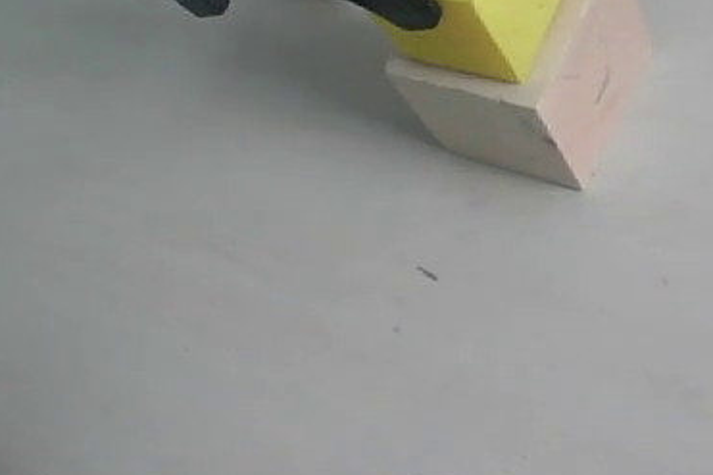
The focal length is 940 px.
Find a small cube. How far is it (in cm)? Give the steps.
Pixel: (542, 129)
Edges: (447, 147), (645, 28)
Size in pixels = sqrt((645 - 447)**2 + (147 - 28)**2) = 231 px
Actual size ~ 10.7 cm
Depth = focal length * actual size / size in pixels = 940 * 10.7 / 231 = 43.5 cm
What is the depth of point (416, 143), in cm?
50.1
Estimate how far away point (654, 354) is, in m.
0.409
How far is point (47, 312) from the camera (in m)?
0.576
